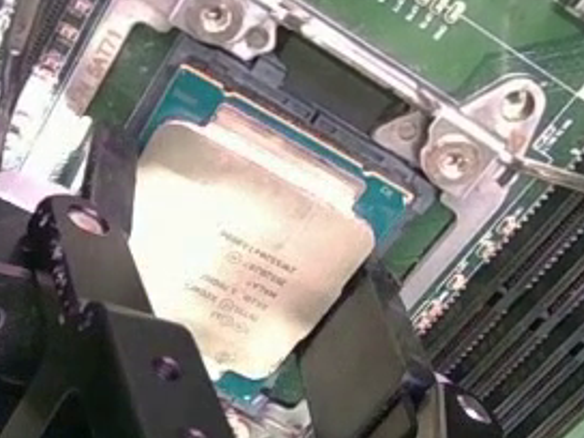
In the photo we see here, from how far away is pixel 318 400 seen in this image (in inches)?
5.57

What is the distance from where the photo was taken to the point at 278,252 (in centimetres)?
14.8

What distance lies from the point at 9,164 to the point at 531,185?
9.2cm

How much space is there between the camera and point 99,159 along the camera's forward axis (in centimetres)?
13.2

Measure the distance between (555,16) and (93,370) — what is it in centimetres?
9.8

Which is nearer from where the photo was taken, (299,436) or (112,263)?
(112,263)

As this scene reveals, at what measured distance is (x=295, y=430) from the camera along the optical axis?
175 millimetres

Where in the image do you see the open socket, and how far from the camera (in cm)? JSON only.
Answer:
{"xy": [355, 95], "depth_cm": 14.7}

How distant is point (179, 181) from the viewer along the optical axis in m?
0.142

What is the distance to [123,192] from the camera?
5.02 inches

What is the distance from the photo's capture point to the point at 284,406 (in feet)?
0.567

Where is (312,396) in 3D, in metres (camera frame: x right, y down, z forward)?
(0.003, 0.030, 0.144)

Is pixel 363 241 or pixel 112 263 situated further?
pixel 363 241

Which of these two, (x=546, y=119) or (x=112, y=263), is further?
(x=546, y=119)

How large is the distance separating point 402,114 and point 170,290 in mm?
50

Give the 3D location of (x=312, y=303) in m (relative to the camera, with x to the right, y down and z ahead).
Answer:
(0.003, 0.015, 0.153)

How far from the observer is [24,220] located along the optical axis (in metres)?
0.116
